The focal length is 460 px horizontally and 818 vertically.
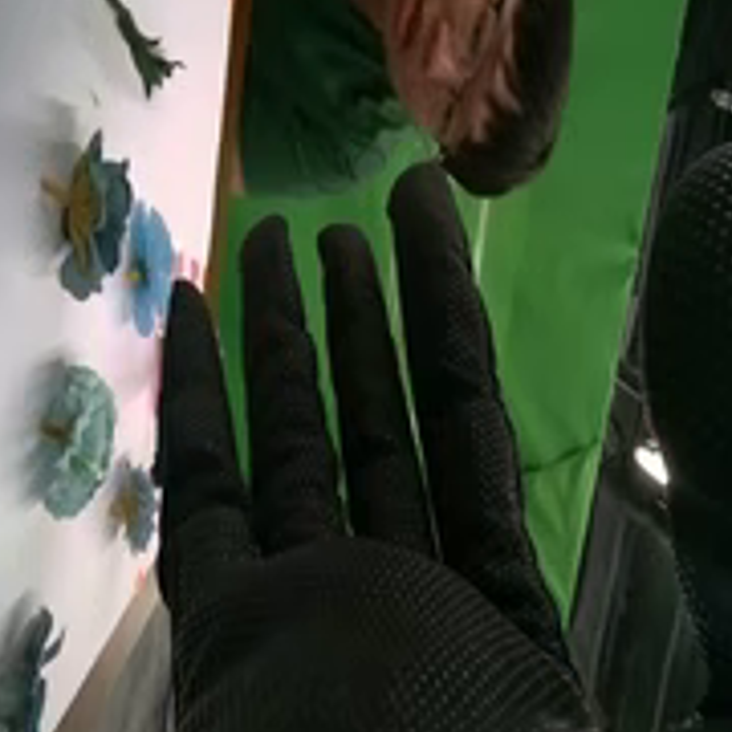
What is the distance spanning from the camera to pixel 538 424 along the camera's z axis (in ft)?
4.600

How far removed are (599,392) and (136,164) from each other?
4.529 ft

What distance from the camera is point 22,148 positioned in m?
0.184

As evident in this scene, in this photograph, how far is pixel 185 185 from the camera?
0.357 meters

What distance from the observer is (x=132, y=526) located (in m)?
0.310

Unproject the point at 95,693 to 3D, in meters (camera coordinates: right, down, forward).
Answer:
(-0.188, 0.128, 0.316)

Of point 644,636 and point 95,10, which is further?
point 644,636

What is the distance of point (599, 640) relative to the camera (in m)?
2.357

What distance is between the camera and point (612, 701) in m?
2.271

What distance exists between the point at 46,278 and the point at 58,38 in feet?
0.204

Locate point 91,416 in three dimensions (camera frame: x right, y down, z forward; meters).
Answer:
(-0.136, 0.014, 0.223)

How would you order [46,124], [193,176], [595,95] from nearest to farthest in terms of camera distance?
[46,124] < [193,176] < [595,95]

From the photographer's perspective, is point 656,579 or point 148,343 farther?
point 656,579

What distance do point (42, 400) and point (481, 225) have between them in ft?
4.161

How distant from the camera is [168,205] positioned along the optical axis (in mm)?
332

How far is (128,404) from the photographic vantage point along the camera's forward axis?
31.2 centimetres

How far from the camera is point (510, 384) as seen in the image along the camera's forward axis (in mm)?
1394

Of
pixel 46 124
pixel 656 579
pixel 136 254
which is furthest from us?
pixel 656 579

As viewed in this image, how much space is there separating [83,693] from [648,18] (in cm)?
158.4

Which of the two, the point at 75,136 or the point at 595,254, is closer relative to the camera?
the point at 75,136

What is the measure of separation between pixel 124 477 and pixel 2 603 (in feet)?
0.353

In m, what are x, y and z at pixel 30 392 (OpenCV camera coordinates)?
(-0.158, 0.007, 0.211)

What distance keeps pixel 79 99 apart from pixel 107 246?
4.7 cm
